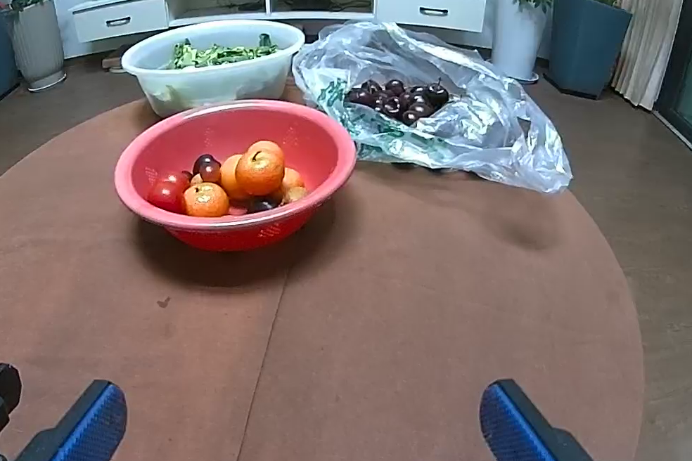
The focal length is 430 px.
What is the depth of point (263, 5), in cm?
187.6
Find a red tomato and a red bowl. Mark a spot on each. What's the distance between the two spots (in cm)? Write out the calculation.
Red tomato: pixel (165, 196), depth ≈ 33.5 cm
Red bowl: pixel (318, 148), depth ≈ 37.2 cm
Difference across the image ≈ 13.4 cm
Depth difference = 37.2 - 33.5 = 3.7 cm
Distance = √(difference across the image² + depth difference²) = √(13.4² + 3.7²) = 13.9 cm
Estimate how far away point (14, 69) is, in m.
1.95
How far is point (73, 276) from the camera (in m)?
0.32
